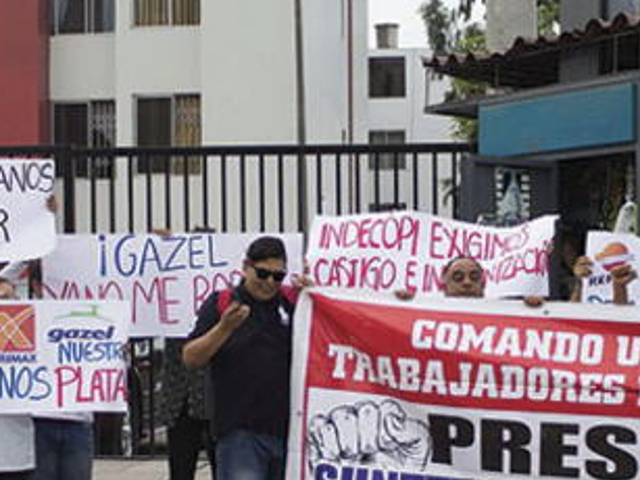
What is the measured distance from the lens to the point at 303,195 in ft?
41.1

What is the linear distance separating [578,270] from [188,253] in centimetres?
325

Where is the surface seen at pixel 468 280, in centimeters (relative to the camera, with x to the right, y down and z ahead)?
(78, 22, 779)

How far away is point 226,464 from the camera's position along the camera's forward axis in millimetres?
7330

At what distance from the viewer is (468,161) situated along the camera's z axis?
466 inches

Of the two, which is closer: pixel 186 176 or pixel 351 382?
pixel 351 382

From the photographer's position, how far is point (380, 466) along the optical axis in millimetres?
7154

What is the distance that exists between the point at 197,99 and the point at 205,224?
1786 cm

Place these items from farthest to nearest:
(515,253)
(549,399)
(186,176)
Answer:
(186,176) → (515,253) → (549,399)

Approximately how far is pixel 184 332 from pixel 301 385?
3507mm

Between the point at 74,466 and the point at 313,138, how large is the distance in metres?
24.0

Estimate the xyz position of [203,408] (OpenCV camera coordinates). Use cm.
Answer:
(-64, 92, 804)

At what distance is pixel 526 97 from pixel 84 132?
18.4 m

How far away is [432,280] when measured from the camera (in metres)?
9.50

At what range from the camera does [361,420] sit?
285 inches

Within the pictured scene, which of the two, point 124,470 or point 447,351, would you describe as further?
point 124,470

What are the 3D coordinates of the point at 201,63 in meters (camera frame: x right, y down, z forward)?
(-2.34, -3.46, 29.14)

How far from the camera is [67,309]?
8.15m

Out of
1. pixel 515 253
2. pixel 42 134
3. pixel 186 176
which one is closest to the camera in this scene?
pixel 515 253

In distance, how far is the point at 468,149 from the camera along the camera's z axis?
12.7 meters

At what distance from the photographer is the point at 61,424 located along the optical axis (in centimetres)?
845

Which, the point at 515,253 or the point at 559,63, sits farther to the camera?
the point at 559,63

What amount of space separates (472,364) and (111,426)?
21.8 ft
